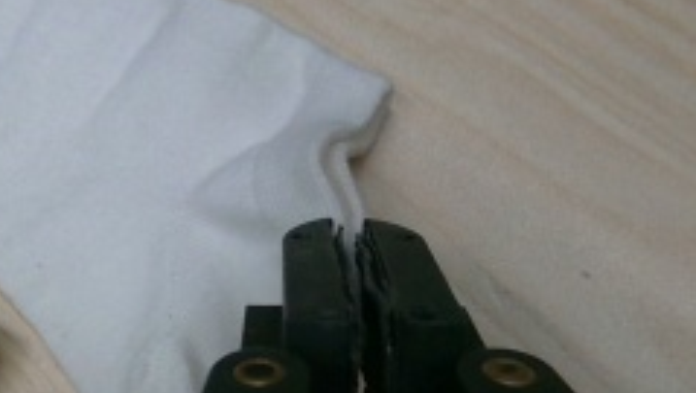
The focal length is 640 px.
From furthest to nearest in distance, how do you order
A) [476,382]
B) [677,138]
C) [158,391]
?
[677,138] → [158,391] → [476,382]

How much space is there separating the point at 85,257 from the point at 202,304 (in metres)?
0.027

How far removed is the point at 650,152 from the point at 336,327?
9.2 centimetres

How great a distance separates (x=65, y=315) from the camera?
0.358ft

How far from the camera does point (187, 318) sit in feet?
0.340

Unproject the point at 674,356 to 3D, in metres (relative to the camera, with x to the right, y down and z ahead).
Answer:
(0.062, 0.031, 0.125)

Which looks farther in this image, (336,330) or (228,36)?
(228,36)

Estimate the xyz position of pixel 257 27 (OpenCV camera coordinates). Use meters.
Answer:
(-0.019, -0.036, 0.135)

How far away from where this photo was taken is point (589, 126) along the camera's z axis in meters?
0.140

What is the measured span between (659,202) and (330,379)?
0.090 m

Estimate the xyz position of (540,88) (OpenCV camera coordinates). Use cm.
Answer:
(4.1, -2.3, 14.3)

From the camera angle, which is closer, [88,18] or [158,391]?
[158,391]

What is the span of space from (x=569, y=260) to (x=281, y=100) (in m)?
0.066

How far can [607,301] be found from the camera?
12.8cm

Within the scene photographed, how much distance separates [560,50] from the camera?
146 millimetres

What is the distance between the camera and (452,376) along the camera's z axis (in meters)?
0.073

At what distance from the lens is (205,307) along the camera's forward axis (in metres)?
0.105

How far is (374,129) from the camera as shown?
0.134m

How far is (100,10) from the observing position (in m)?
0.142

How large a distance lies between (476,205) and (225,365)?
0.255 feet

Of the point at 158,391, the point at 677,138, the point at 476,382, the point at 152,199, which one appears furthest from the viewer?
the point at 677,138

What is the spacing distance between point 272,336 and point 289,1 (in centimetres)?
9.4

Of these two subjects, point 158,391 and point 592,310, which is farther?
point 592,310
